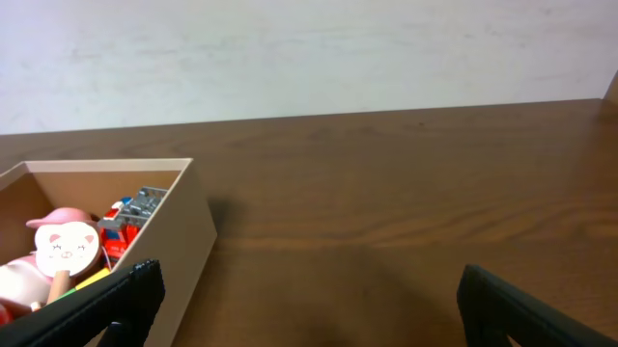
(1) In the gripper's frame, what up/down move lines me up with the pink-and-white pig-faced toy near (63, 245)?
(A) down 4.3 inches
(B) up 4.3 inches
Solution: (A) down 4.3 inches
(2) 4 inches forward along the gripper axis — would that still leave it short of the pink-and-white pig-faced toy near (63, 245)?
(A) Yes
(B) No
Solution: (A) Yes
